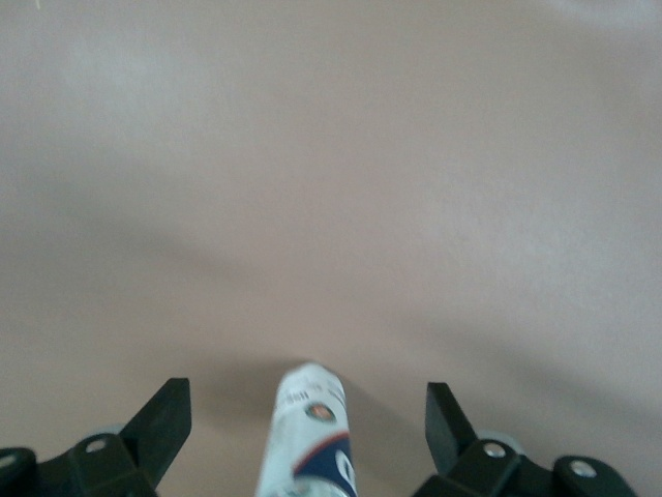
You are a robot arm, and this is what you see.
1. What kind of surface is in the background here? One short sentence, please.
It is a plain, smooth, pale beige-grey surface with soft shadows.
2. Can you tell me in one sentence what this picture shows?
A white cylindrical container with a blue and red design stands or lies on a plain pale surface, seen between the two black fingers of a gripper.
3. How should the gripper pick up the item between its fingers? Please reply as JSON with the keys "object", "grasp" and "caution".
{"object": "white cylindrical container with a blue and red design", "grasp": "close both fingers evenly on opposite sides of its rounded body", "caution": "use gentle force so that it isn't dented and doesn't roll or slip"}
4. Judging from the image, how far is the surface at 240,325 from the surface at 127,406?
About 163 mm.
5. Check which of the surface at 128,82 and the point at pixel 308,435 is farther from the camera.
the surface at 128,82
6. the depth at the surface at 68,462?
Depth: 100 mm.
